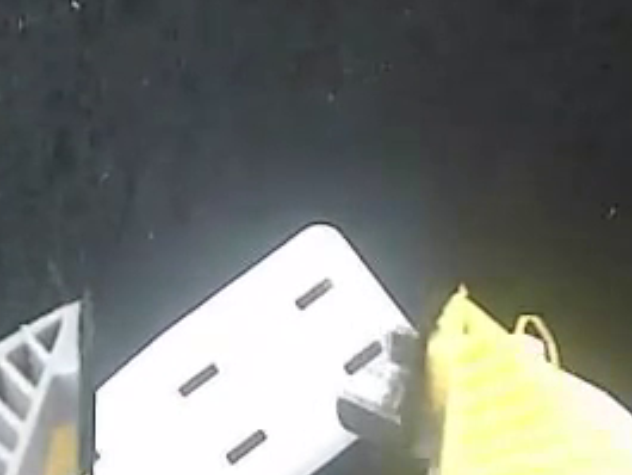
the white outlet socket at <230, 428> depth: 16 cm
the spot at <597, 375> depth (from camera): 19 cm
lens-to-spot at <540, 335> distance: 19 cm
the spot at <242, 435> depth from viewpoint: 16 cm
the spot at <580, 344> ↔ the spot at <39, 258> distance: 9 cm
